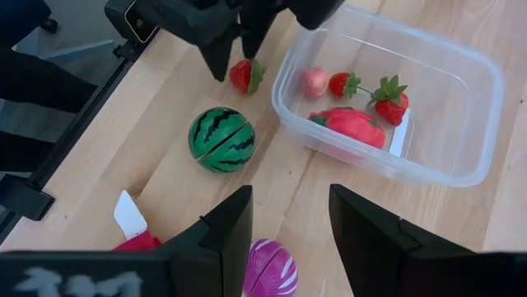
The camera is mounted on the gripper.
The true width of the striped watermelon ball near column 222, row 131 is 2.3in.
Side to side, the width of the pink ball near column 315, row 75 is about 1.1in.
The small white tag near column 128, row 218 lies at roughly 9.8in from the camera.
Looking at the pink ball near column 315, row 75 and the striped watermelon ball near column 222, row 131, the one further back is the pink ball.
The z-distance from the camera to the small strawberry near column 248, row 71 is 11.1in.
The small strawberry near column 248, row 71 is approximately 1.4in in width.
